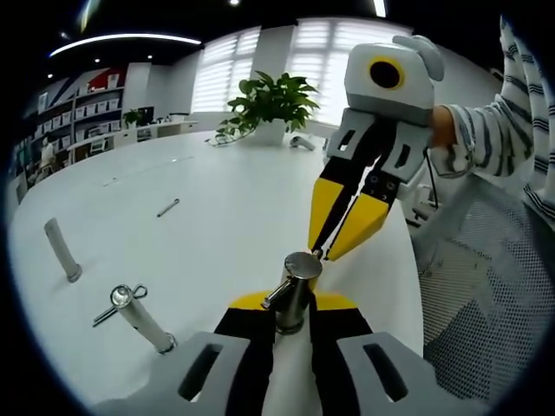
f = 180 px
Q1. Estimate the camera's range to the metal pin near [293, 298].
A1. About 9.3 cm.

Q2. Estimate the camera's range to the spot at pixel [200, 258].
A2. About 16.1 cm.

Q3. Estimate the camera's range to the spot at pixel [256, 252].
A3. About 18.6 cm.

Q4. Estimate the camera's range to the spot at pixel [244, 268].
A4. About 16.4 cm.

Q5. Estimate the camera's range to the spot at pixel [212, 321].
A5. About 10.9 cm.

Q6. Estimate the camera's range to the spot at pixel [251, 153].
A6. About 58.8 cm.

